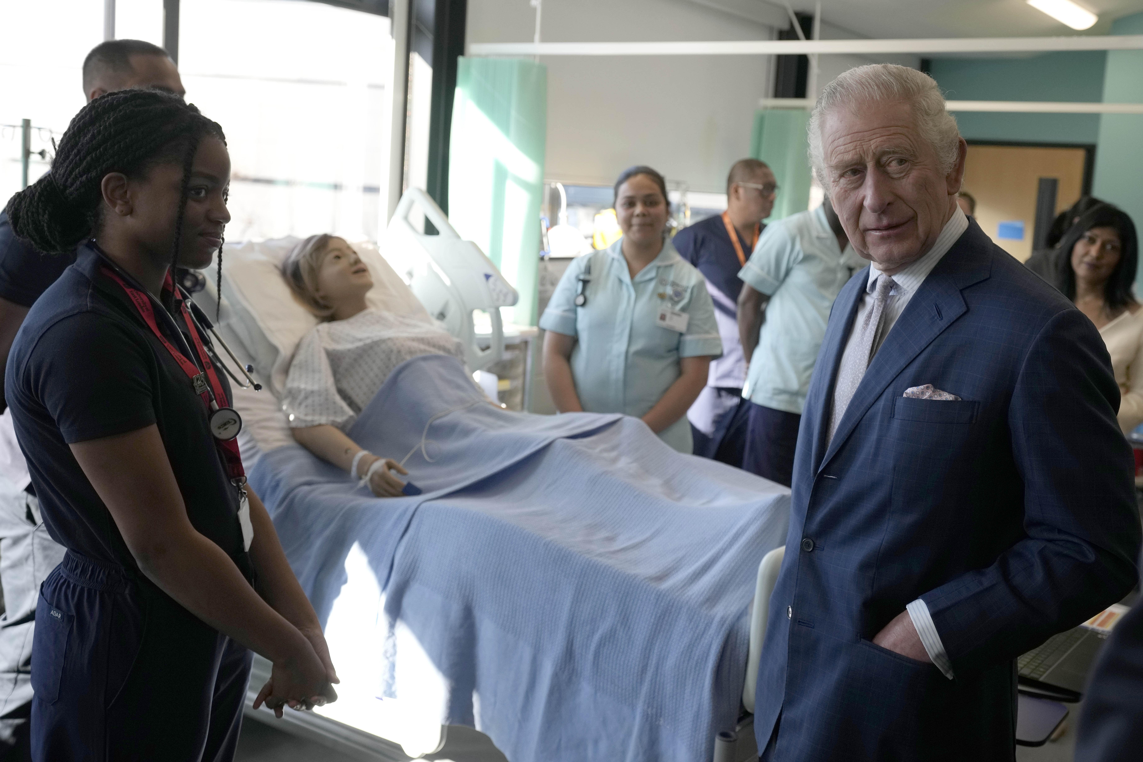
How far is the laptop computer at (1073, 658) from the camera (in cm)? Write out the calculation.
Edge pixels: (1120, 603), (1065, 701)
Actual size ≈ 23.1 cm
Apparent size = √((1120 − 1065)² + (701 − 603)²) = 112 px
Focal length ≈ 950 px
Distance from the camera = focal length × actual size / apparent size = 950 × 23.1 / 112 = 195.9 cm
